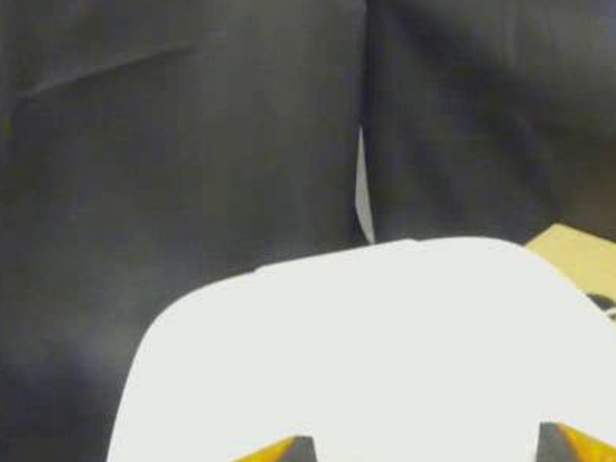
(1) Camera-to-spot at pixel (78,123) range?
Solution: 46.7 centimeters
(2) How far does the camera sit from the spot at pixel (11,341)?
Solution: 49.9 centimeters
(3) Estimate the distance from the camera to the spot at pixel (109,19).
Solution: 43.9 centimeters
(4) Roughly how much farther back than the spot at pixel (44,70) is the spot at pixel (70,234)?
Solution: 6.9 centimeters
(5) Determine whether the spot at pixel (154,241) is located at a distance greater than 40 centimeters from the camera.
Solution: yes
